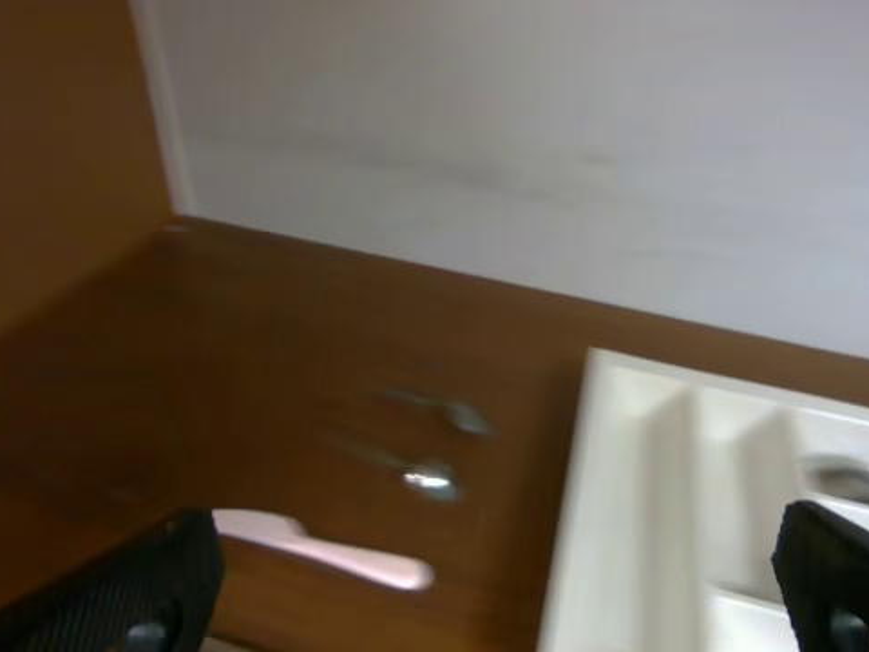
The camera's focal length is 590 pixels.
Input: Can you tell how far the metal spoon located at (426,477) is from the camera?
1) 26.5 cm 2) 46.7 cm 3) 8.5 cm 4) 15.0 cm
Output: 2
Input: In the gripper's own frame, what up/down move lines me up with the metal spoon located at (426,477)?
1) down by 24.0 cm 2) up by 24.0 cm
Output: 1
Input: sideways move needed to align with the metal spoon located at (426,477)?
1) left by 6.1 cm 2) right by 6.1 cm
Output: 1
